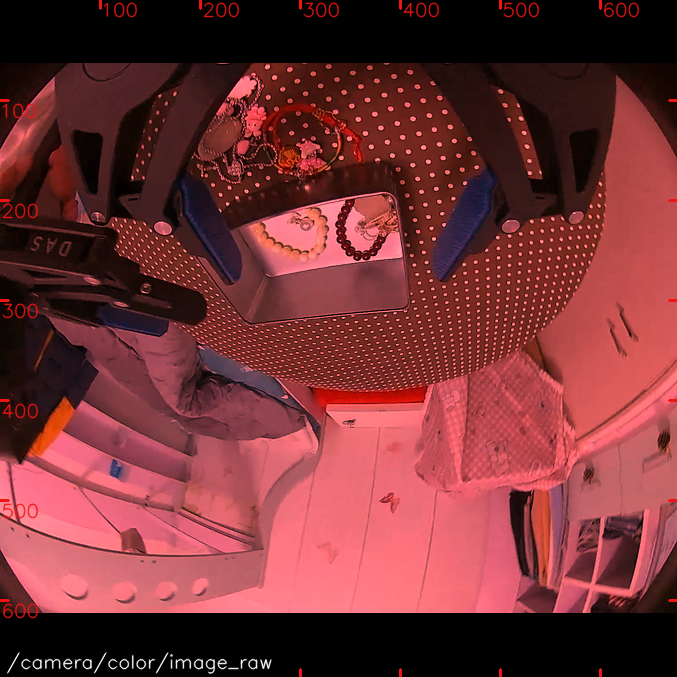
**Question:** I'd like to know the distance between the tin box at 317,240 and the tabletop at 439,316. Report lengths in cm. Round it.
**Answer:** about 16 cm

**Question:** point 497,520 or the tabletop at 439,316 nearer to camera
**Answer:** the tabletop at 439,316

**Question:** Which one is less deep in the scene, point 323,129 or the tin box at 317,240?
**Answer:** point 323,129

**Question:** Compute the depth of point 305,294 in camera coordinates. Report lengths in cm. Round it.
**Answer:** about 22 cm

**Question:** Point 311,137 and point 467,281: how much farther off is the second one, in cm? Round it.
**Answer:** about 9 cm

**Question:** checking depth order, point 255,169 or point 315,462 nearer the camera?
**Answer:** point 255,169

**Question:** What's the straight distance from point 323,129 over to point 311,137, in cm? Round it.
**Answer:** about 1 cm

